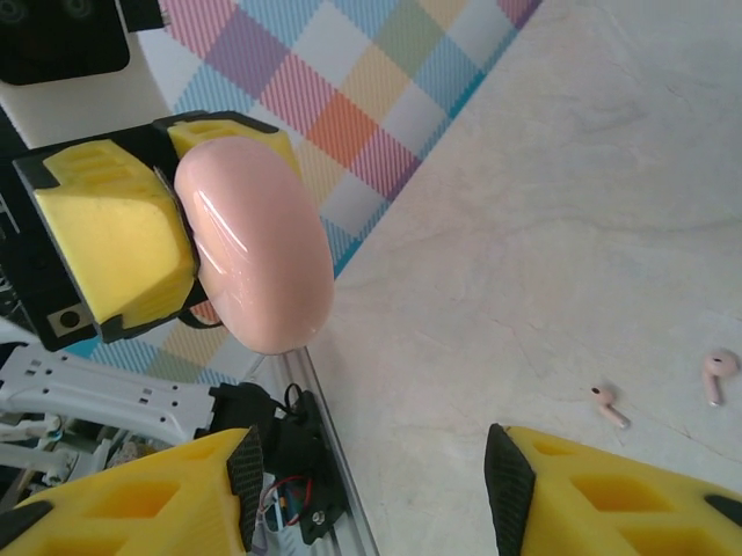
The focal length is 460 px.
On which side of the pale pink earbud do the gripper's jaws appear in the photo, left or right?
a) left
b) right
a)
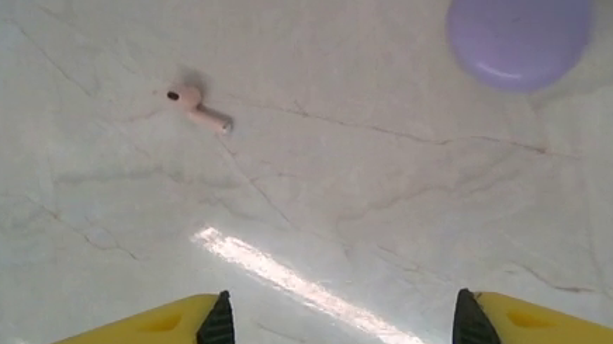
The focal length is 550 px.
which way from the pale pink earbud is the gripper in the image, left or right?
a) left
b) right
b)
